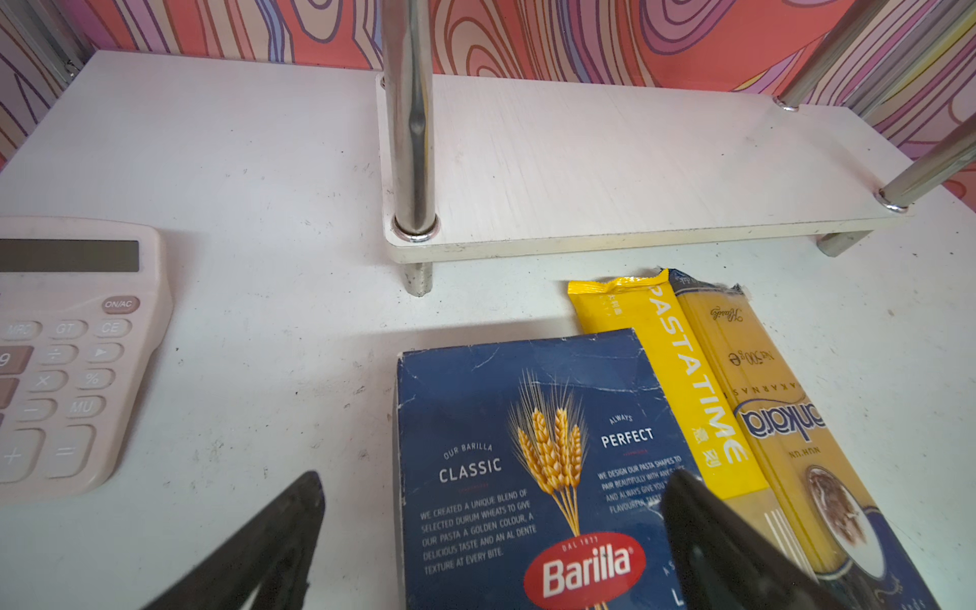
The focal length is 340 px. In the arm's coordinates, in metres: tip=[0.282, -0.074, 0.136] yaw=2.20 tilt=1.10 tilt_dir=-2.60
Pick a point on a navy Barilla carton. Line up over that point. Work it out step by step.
Navy Barilla carton: at (540, 446)
Where the gripper would land: (465, 518)
Offset right in the image ≈ 0.034 m
Offset up in the image ≈ 0.027 m
Image right, in the arm's axes = (cos(yaw), sin(yaw)) = (cos(2.20), sin(2.20)) = (-0.589, 0.808)
Image up, in the arm's axes = (-sin(yaw), cos(yaw)) = (-0.808, -0.589)
Move = offset right × image right + offset up × image up = 0.034 × (-0.589, 0.808) + 0.027 × (-0.808, -0.589) = (-0.042, 0.012) m
Target = tip + move = (0.282, -0.074) + (-0.042, 0.012) = (0.240, -0.062) m
Length of the move = √((-0.042)² + 0.012²) = 0.044 m
Lined up before the move (within 0.02 m)? 0.044 ≥ 0.02, so no
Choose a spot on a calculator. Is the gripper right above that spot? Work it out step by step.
Calculator: at (86, 301)
Where the gripper would land: (465, 518)
Offset right in the image ≈ -0.226 m
Offset up in the image ≈ 0.105 m
Image right, in the arm's axes = (cos(yaw), sin(yaw)) = (cos(2.20), sin(2.20)) = (-0.589, 0.808)
Image up, in the arm's axes = (-sin(yaw), cos(yaw)) = (-0.808, -0.589)
Move = offset right × image right + offset up × image up = -0.226 × (-0.589, 0.808) + 0.105 × (-0.808, -0.589) = (0.048, -0.244) m
Target = tip + move = (0.282, -0.074) + (0.048, -0.244) = (0.330, -0.318) m
Length of the move = √(0.048² + (-0.244)²) = 0.249 m
Lined up (within 0.02 m)? 0.249 ≥ 0.02, so no
